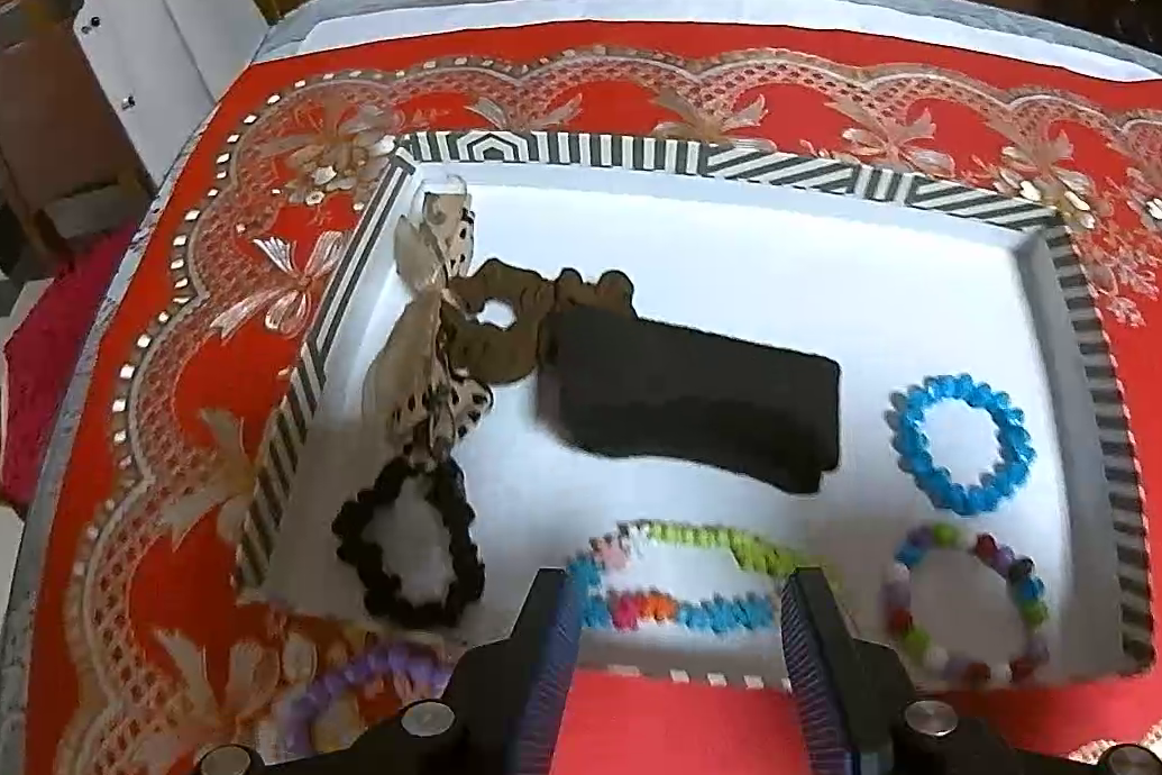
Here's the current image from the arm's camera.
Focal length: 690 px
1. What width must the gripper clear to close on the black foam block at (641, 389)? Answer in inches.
1.9 inches
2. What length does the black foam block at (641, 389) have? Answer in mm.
109 millimeters
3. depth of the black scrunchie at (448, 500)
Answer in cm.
23.5 centimeters
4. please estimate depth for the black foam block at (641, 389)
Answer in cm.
23.7 centimeters
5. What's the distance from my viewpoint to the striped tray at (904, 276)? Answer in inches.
12.4 inches
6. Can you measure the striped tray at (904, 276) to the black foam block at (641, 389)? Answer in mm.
154 millimeters
